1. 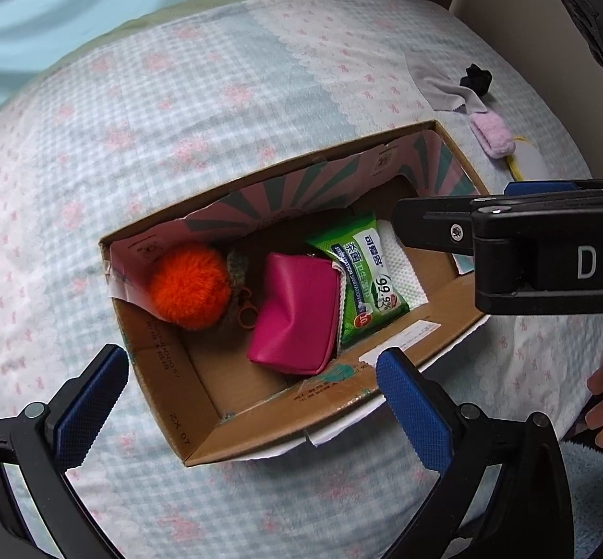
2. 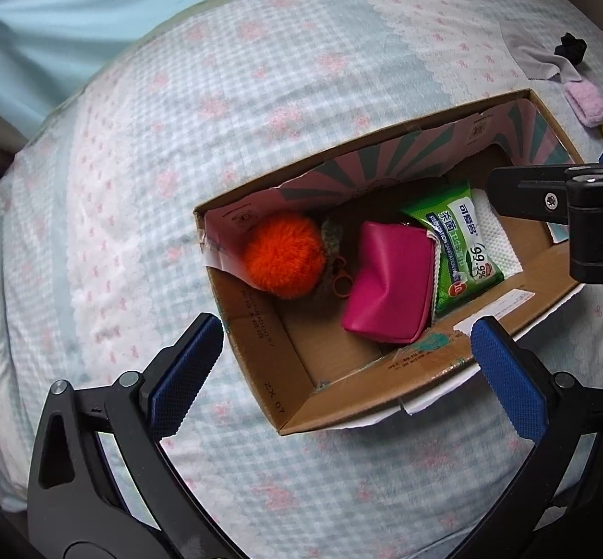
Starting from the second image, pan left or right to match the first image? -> right
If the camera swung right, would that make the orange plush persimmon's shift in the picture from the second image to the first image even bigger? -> yes
